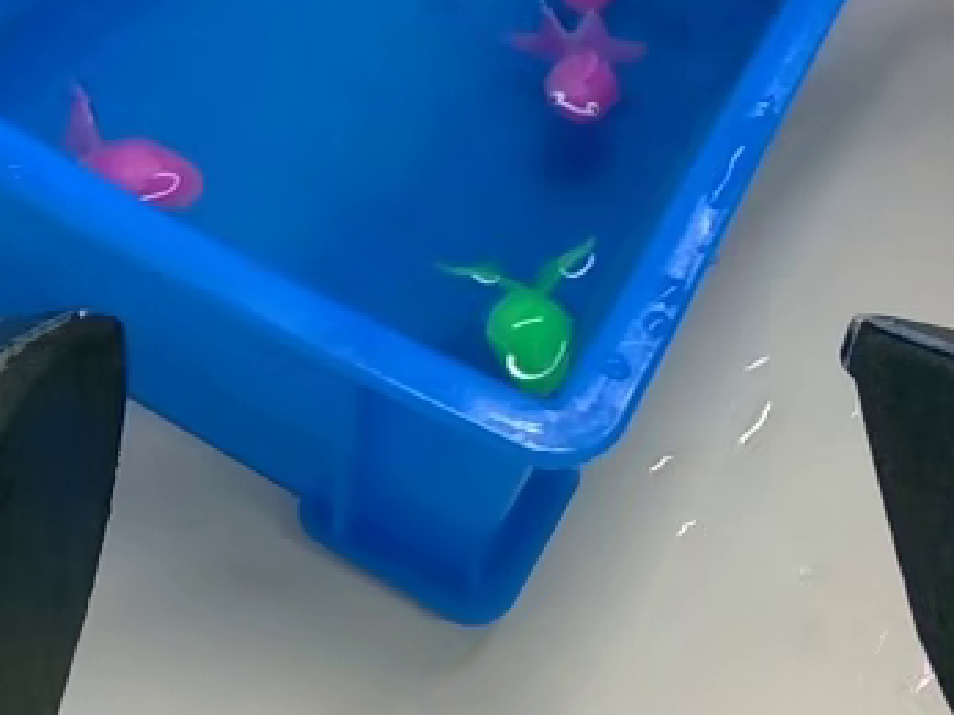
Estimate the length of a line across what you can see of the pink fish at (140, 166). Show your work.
Actual size ≈ 3.7 cm
Endpoints: (69, 117), (194, 203)
Size in the image = √((194 − 69)² + (203 − 117)²) = 152 px
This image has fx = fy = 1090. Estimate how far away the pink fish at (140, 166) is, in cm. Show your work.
Depth = focal length × actual size ÷ size in the image = 1090 × 3.7 ÷ 152 = 26.5 cm
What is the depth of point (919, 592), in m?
0.09
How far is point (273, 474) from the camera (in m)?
0.23
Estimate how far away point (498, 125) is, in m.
0.27
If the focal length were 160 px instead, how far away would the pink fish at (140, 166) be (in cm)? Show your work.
Depth = focal length × actual size ÷ size in the image = 160 × 3.7 ÷ 152 = 3.9 cm
